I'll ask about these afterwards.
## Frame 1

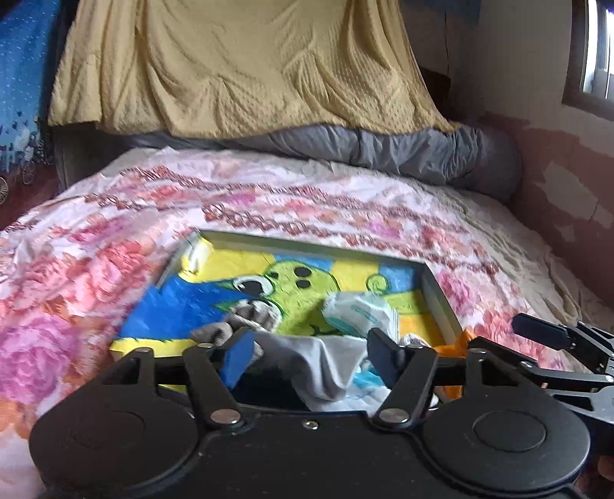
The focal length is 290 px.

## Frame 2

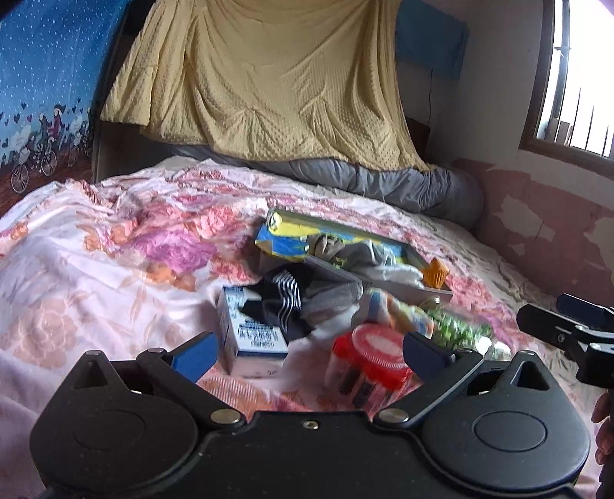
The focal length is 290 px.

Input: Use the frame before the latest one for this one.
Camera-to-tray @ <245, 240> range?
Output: 41.7 centimetres
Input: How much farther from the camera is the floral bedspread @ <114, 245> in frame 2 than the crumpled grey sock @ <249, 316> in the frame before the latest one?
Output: 8.4 centimetres
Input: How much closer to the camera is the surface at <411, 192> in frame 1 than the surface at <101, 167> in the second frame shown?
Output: 38.1 centimetres
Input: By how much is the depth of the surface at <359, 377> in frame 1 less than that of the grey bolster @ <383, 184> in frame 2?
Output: 107.0 centimetres
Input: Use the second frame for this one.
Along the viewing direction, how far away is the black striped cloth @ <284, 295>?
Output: 33.9 centimetres
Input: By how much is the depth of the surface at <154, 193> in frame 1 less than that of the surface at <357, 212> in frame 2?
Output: 44.4 centimetres
